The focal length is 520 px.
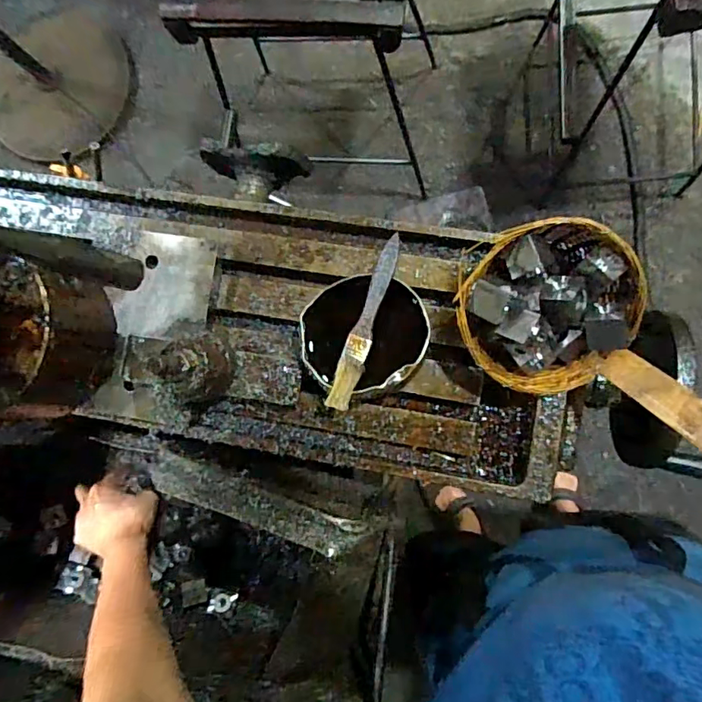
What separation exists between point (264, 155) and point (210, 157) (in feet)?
0.284

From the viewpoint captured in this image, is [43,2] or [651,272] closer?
[651,272]

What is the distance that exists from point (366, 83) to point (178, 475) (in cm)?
130.0

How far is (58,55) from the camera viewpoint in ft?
4.825

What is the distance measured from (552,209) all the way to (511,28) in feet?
1.737

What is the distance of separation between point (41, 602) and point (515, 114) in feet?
4.823

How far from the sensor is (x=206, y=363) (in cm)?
41.9

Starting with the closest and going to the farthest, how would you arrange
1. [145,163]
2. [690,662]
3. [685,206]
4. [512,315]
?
[690,662], [512,315], [685,206], [145,163]

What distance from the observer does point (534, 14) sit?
4.448 feet

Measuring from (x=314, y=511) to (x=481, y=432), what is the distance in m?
0.175

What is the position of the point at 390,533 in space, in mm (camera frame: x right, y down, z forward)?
(40, 181, 516)

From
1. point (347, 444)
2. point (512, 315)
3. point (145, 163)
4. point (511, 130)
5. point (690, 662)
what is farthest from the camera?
point (145, 163)

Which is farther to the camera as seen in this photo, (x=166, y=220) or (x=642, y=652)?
(x=166, y=220)

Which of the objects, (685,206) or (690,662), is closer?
(690,662)

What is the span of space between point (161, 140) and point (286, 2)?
896mm

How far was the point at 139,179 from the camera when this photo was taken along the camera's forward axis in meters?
1.494

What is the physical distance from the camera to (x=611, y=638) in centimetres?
31.3

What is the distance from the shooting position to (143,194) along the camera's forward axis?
1.773 feet

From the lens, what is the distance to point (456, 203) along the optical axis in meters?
1.206

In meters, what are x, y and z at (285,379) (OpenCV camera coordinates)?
(-0.057, 0.026, 0.468)

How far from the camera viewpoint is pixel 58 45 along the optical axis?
1.457m

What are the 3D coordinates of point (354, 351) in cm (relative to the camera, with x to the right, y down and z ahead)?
(0.4, 0.1, 43.3)

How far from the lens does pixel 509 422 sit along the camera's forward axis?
1.625ft
